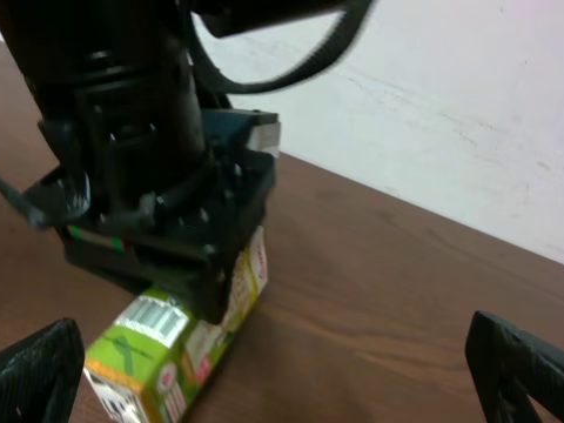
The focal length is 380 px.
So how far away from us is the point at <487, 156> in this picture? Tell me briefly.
About 55.7cm from the camera.

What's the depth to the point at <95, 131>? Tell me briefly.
Maybe 11.9cm.

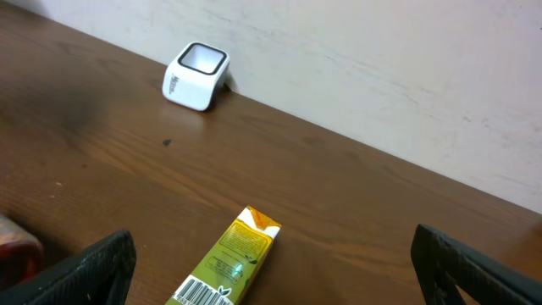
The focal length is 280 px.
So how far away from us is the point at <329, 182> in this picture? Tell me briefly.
About 44.3cm from the camera.

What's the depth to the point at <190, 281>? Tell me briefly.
Maybe 18.7cm.

